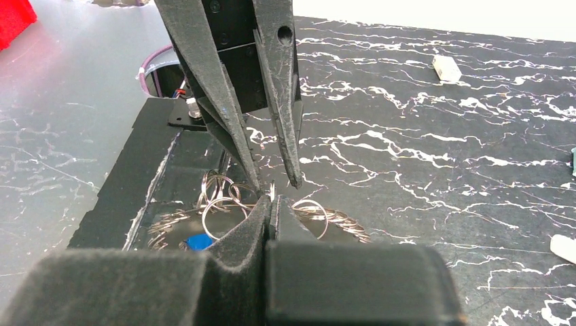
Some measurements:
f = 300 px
The surface at <32, 38> sits deeper in the scene than the surface at <178, 210>, by 0.194 metres.
The surface at <399, 95> sits deeper in the scene than the surface at <430, 191>, by 0.120 metres.
The surface at <430, 191> lies at a distance from the surface at <464, 161> of about 0.080 metres.
The image puts the surface at <464, 161> at a depth of 0.377 metres.
The distance from the camera to the surface at <81, 170> is 0.327 metres.
In the real scene, the surface at <450, 186> and the surface at <178, 210> are separated by 0.312 metres, point to point.
